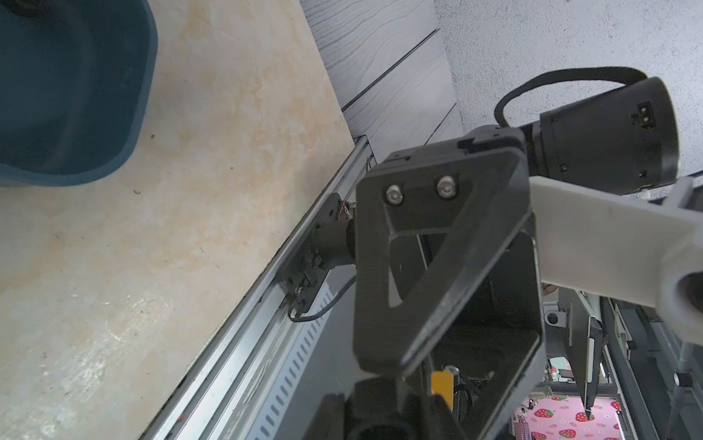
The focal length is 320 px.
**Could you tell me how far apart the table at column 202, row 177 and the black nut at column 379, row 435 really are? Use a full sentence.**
A string stretched from the table at column 202, row 177 to the black nut at column 379, row 435 would measure 31.2 centimetres.

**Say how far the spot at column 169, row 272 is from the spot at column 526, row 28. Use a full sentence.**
The 3D distance between the spot at column 169, row 272 and the spot at column 526, row 28 comes to 63.9 centimetres.

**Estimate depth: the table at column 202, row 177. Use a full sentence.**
The table at column 202, row 177 is at a depth of 33.7 centimetres.

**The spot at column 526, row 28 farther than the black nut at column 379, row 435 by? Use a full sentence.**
How much farther the spot at column 526, row 28 is than the black nut at column 379, row 435 from the camera: 45.2 centimetres.

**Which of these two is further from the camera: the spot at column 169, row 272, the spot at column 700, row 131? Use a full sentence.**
Of the two, the spot at column 169, row 272 and the spot at column 700, row 131, the farther is the spot at column 700, row 131.

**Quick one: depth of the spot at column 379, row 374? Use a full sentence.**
The z-distance from the camera to the spot at column 379, row 374 is 7.8 centimetres.

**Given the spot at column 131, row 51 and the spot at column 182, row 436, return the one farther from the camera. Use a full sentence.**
Between the spot at column 131, row 51 and the spot at column 182, row 436, the more distant from the lens is the spot at column 182, row 436.

